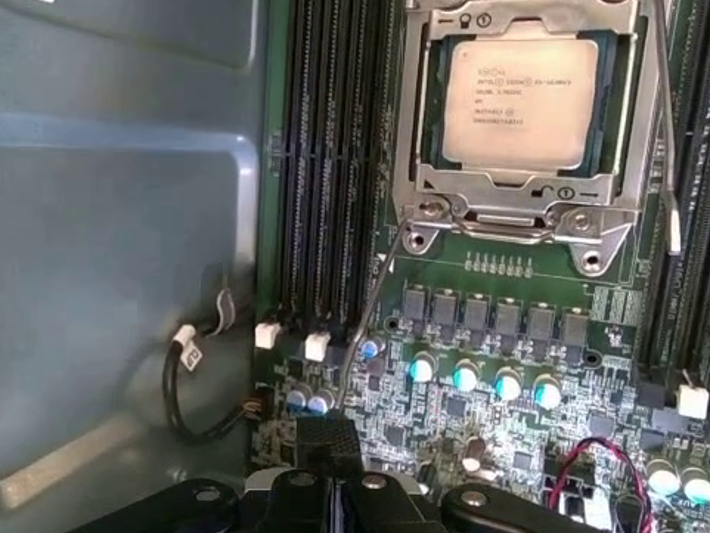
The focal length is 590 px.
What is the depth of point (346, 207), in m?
0.212
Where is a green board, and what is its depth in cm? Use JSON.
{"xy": [501, 387], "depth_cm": 19.3}
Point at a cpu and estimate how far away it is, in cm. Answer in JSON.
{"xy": [518, 81], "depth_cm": 17.7}
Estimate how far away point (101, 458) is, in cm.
16.7
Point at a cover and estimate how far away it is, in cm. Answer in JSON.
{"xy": [514, 204], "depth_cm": 18.5}
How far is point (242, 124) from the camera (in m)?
0.215
